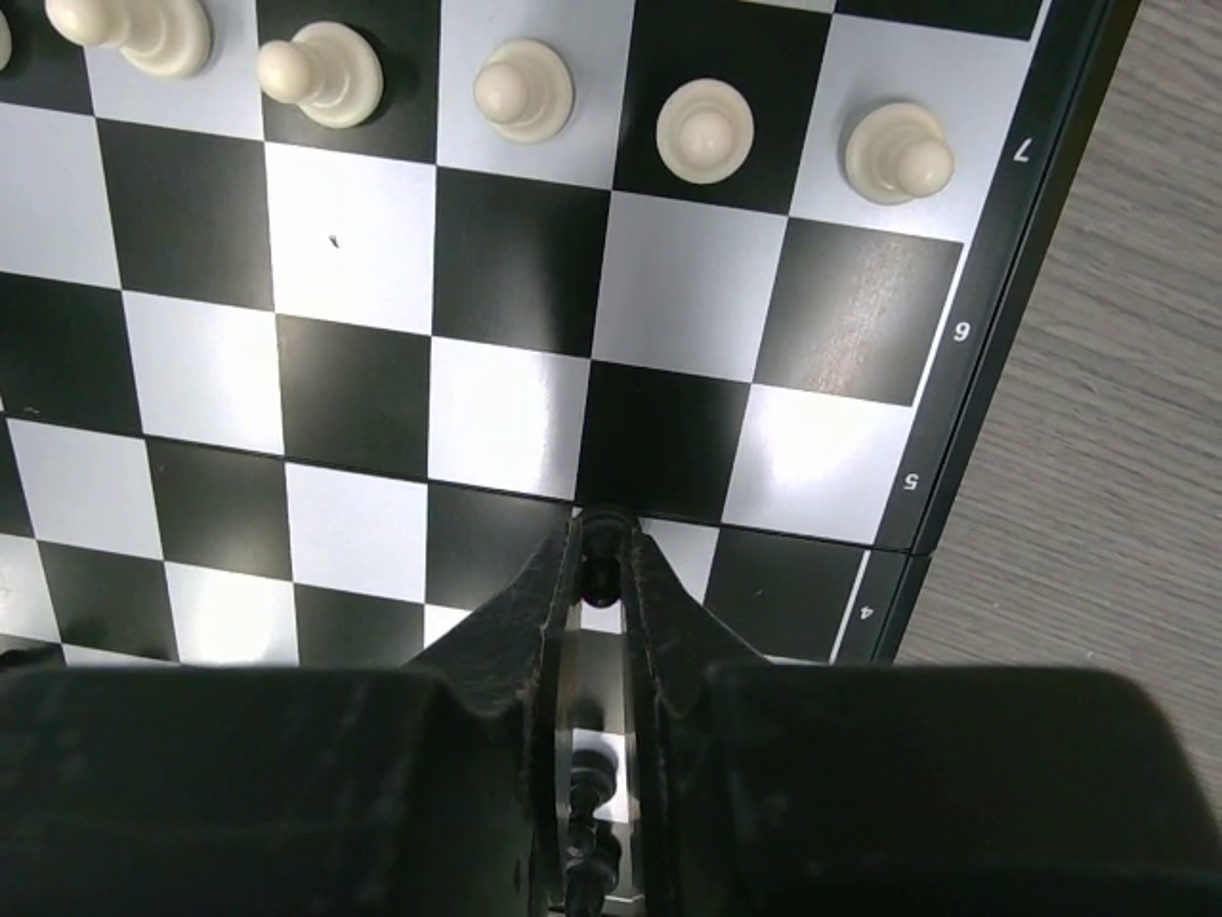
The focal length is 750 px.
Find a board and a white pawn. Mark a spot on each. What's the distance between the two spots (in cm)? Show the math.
Board: at (319, 367), depth ≈ 15.0 cm
White pawn: at (163, 37), depth ≈ 11.8 cm
Gap across the image ≈ 5.1 cm
Depth gap = 15.0 - 11.8 = 3.2 cm
Distance = sqrt(gap across the image^2 + depth gap^2) = sqrt(5.1^2 + 3.2^2) = 6.0 cm
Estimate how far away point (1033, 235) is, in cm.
12.9
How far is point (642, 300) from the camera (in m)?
0.14
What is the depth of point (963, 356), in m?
0.14
